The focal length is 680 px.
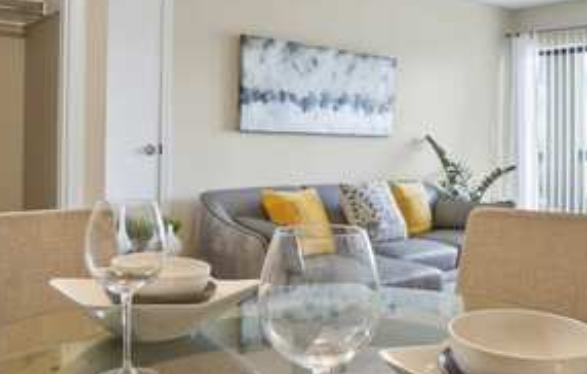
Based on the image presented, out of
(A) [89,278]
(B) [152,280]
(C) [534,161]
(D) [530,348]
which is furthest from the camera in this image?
(C) [534,161]

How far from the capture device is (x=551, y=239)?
158cm

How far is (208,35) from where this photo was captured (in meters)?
4.34

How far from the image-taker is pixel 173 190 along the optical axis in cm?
417

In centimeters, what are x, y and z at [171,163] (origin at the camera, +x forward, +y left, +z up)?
(416, 74, 14)

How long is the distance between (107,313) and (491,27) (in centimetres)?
611

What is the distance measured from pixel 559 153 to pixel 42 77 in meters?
4.93

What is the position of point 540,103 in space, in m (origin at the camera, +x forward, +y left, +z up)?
(6.55, -2.43, 0.81)

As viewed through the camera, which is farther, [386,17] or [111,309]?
[386,17]

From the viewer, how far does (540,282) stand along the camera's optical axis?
5.18 feet

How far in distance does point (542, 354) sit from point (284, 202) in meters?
3.31

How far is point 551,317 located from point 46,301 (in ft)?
3.85

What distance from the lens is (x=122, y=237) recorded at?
42.3 inches

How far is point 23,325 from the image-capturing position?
4.87 ft

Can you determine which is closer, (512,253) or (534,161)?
(512,253)

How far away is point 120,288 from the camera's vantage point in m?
1.06

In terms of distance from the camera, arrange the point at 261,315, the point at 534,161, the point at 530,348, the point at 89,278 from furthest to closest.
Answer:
the point at 534,161, the point at 89,278, the point at 530,348, the point at 261,315

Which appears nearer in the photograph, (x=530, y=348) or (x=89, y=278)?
(x=530, y=348)

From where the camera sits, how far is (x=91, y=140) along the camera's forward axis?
301 centimetres

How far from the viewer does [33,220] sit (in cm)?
159

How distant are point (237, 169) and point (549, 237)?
10.2 feet

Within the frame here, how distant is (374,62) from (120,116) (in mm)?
2217

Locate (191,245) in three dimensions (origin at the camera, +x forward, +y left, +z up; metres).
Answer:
(4.28, 0.63, -0.37)
